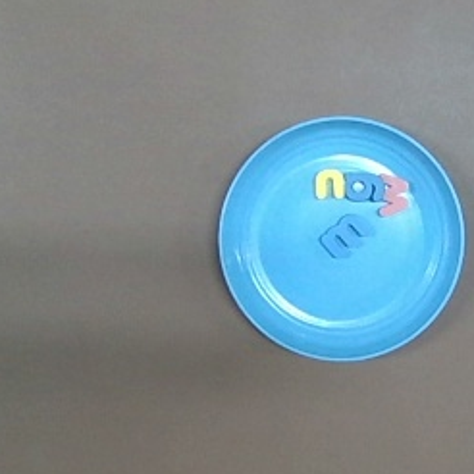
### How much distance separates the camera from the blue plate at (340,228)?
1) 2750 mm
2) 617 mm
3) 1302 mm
2)

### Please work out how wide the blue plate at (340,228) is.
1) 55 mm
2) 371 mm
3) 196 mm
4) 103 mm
3)

